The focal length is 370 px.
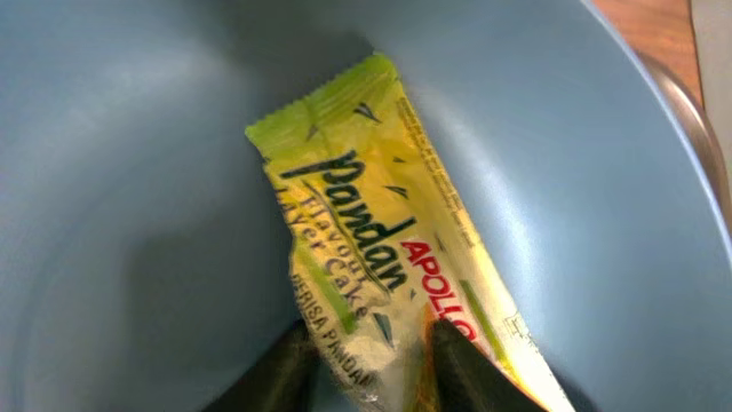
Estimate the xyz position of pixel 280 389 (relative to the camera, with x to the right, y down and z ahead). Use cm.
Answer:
(-1.6, 3.4, 6.8)

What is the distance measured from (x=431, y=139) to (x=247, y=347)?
0.078 m

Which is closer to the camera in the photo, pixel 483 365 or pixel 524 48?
pixel 483 365

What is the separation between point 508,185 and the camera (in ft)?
0.366

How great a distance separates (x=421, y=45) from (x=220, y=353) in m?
0.098

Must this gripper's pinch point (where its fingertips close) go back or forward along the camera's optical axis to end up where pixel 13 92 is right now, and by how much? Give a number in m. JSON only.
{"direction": "back", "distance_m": 0.021}

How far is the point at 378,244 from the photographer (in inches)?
3.29

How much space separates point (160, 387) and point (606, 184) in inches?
4.99

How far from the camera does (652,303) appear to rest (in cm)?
9.5

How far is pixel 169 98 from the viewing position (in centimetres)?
9.2

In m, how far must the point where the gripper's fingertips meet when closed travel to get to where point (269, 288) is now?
0.030

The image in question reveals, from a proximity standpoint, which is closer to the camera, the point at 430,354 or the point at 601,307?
the point at 430,354

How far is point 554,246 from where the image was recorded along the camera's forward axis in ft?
0.360

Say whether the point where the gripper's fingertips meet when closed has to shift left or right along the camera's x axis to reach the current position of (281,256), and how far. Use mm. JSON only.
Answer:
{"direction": "left", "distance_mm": 24}

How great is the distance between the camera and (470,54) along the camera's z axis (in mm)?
97

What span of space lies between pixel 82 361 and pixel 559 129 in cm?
13.3

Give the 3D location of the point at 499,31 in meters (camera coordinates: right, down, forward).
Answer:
(0.032, -0.043, 0.091)

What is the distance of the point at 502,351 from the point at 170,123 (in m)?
0.098

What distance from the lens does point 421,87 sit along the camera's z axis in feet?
0.345

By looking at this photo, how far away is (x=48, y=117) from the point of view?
0.080 m

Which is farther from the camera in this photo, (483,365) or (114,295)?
(114,295)

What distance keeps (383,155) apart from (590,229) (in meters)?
0.063

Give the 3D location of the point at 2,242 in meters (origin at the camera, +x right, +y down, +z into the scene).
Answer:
(-0.080, 0.008, 0.081)

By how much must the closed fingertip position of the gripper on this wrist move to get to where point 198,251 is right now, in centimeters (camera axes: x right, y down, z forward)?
(-4.5, -2.2, 0.4)

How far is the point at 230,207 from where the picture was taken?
0.102m
